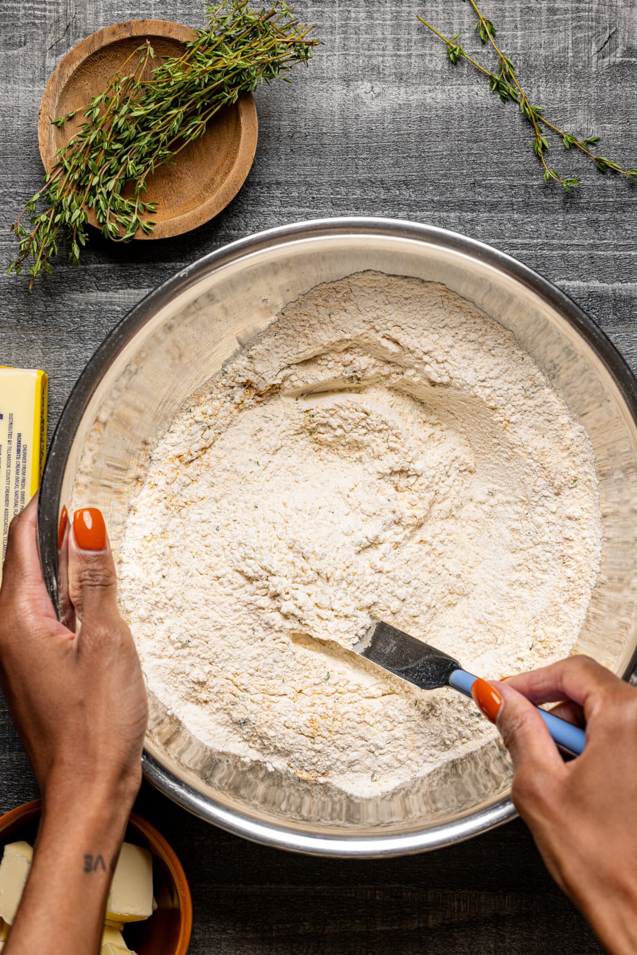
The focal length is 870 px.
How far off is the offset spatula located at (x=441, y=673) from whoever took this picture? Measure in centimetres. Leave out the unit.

48.8

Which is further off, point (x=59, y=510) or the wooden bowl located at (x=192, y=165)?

wooden bowl located at (x=192, y=165)

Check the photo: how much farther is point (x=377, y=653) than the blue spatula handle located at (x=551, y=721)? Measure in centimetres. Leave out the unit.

8.9

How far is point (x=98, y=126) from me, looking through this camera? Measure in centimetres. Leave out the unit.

52.0

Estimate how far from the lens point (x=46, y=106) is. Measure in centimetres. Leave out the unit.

53.6

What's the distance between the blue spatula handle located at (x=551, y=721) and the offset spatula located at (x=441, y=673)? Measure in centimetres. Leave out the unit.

8.4

